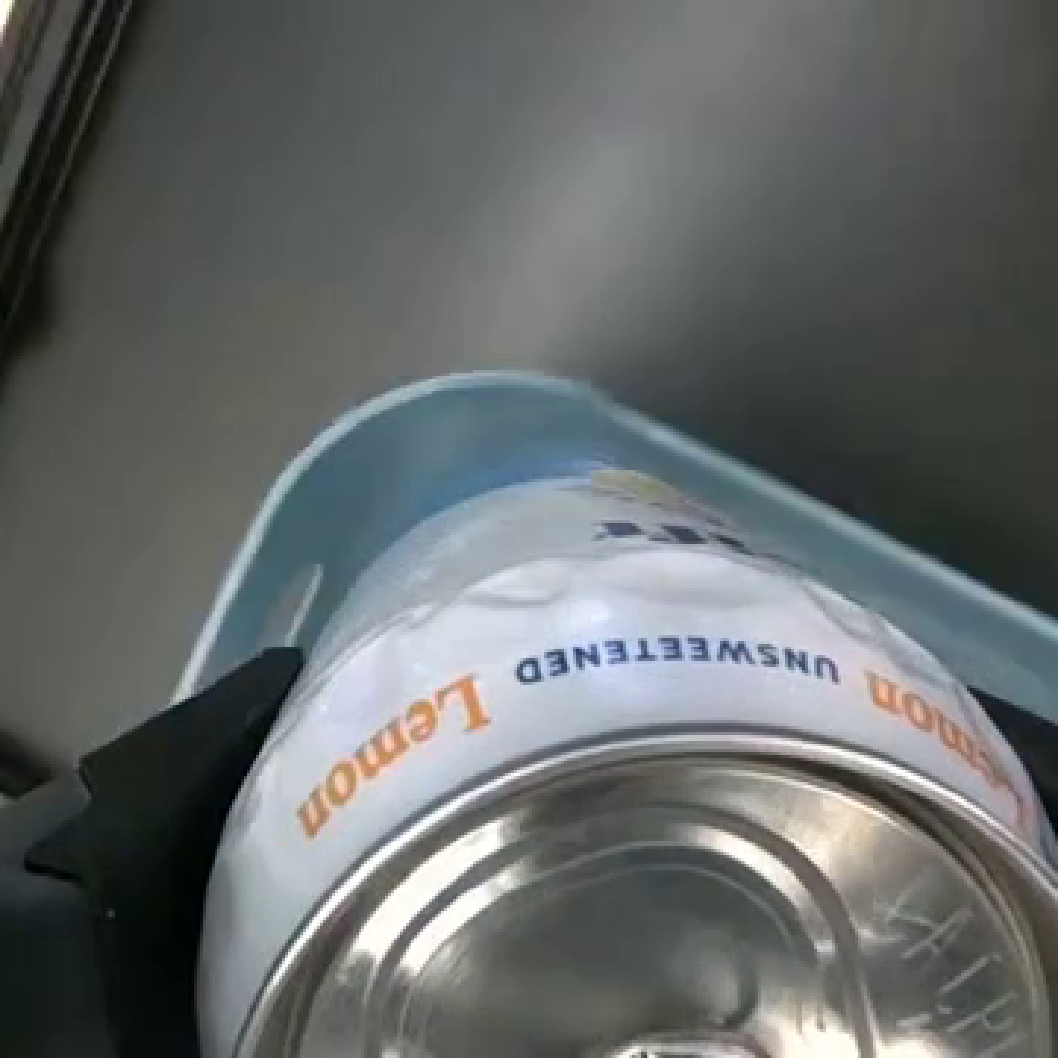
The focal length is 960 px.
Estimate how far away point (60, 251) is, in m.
0.309
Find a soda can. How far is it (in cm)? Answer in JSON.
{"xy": [592, 692], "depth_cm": 6.4}
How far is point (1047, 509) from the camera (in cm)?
27.6
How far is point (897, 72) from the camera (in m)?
0.261
